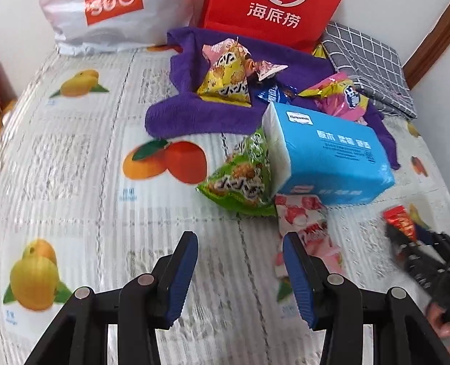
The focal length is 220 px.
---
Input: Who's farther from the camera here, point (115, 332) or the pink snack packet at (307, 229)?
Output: The pink snack packet at (307, 229).
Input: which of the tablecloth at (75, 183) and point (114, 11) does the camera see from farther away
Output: Point (114, 11).
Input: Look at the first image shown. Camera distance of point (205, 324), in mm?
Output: 144 millimetres.
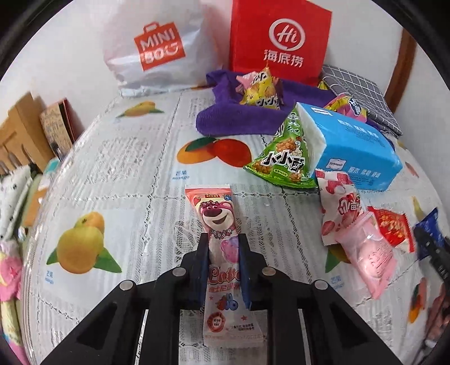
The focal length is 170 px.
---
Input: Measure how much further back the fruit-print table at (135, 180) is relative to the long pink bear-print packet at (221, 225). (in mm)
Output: 41 millimetres.
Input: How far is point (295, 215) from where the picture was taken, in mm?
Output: 143 millimetres.
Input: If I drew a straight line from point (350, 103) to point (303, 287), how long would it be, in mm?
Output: 295 millimetres.
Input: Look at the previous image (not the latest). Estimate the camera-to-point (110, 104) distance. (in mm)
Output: 227 millimetres.
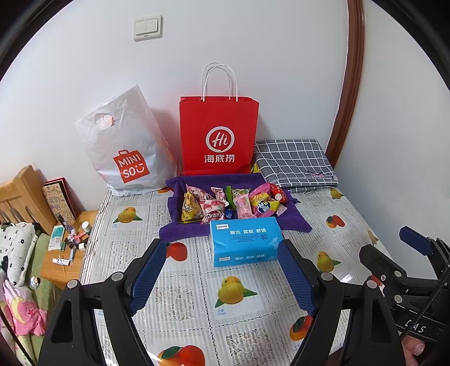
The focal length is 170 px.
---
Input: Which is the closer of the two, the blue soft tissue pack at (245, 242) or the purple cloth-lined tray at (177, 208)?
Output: The blue soft tissue pack.
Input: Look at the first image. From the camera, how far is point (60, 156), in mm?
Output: 181 millimetres.
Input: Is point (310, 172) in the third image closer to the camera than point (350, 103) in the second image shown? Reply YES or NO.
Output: NO.
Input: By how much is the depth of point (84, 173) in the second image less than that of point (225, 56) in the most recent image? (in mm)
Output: 244 millimetres.
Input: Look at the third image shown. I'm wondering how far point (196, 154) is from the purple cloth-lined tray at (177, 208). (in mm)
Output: 178 millimetres.
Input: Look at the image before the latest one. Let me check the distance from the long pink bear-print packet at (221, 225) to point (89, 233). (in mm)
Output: 120 millimetres.
